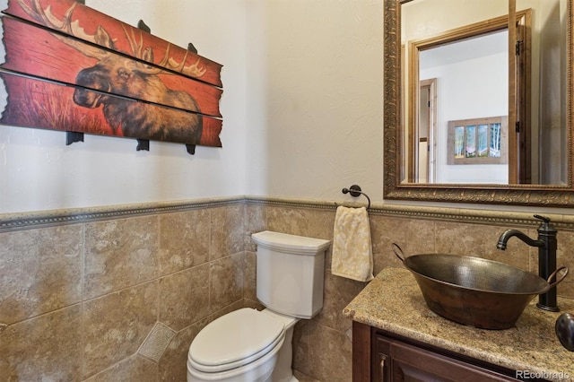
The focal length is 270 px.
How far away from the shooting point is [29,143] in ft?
3.19

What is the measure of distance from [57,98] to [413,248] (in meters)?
1.57

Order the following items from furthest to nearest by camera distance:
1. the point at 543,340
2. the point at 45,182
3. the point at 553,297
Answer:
the point at 45,182
the point at 553,297
the point at 543,340

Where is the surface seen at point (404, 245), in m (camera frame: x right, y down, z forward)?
(0.55, 0.25, 1.26)

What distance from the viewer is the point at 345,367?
1.45 meters

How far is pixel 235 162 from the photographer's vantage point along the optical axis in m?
1.76

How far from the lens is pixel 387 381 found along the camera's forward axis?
0.82 meters

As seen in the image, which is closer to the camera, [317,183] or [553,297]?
[553,297]

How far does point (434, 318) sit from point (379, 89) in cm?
101

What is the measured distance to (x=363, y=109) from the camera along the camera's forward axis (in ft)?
4.48

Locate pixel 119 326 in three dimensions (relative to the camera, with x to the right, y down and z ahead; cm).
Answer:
(-74, 60, 120)

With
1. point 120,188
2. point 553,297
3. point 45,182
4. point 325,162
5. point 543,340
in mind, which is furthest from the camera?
point 325,162

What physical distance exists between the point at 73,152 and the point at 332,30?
1.36 m

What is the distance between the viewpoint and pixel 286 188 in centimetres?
166

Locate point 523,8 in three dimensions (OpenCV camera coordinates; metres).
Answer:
(0.91, -0.70, 1.04)

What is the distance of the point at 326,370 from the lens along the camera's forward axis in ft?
4.98

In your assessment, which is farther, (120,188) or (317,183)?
(317,183)

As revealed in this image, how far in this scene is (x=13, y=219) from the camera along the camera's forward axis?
94 centimetres

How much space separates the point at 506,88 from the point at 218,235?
1548 mm

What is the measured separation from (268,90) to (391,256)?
1.21 metres

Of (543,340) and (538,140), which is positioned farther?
(538,140)

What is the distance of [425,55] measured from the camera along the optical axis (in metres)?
1.23

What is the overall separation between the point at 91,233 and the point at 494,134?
1685 millimetres
